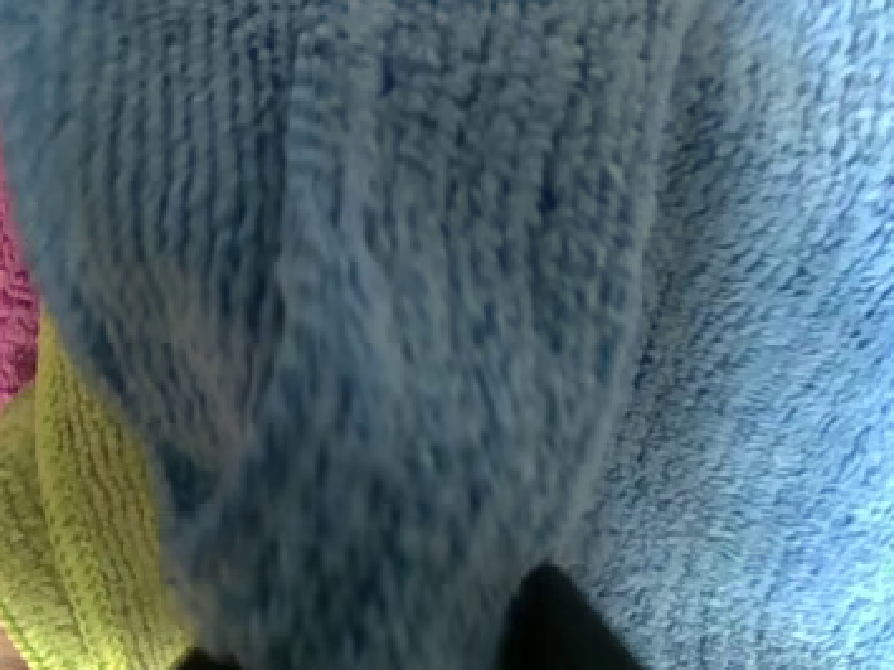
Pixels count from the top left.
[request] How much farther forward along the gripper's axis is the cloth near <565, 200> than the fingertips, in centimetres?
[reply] approximately 1.3 centimetres
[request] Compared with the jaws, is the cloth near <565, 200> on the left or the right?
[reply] right
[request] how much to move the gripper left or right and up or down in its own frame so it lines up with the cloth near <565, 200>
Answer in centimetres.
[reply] 1.8 centimetres right / 4.5 centimetres up
